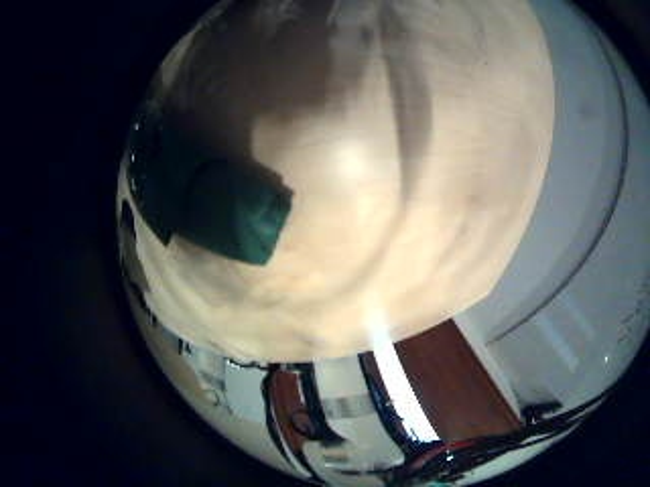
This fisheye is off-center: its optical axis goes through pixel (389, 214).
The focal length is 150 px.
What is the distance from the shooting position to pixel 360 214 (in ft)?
0.228

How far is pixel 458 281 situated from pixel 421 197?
0.395 ft

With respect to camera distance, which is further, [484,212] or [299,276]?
[484,212]

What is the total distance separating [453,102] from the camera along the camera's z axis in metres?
0.056

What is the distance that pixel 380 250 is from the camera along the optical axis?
3.36 inches

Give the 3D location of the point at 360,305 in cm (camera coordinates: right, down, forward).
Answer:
(-2.4, 7.2, 10.9)

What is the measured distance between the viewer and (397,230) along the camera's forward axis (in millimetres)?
82

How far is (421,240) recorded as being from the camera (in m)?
0.093

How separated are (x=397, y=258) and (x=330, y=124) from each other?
8.0 centimetres

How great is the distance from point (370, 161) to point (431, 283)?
11.6 cm

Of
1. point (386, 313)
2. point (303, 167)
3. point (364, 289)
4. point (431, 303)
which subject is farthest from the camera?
point (431, 303)

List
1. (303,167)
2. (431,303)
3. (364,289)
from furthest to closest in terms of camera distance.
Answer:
(431,303) > (364,289) > (303,167)

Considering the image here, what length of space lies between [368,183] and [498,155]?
0.084 m

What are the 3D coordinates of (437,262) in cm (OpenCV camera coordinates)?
(3.7, 3.8, 11.2)

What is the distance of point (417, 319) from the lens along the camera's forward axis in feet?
0.550

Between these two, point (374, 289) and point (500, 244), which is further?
point (500, 244)

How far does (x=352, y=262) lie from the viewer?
83 millimetres

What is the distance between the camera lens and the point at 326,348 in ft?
0.465

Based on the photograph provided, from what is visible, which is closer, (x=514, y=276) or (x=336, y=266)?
(x=336, y=266)

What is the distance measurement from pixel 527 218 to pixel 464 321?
47.88 inches

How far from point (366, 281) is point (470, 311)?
1.253 m

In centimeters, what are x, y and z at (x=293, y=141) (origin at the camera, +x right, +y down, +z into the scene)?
(-3.5, -2.6, 4.5)

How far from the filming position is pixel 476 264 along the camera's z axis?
144 mm
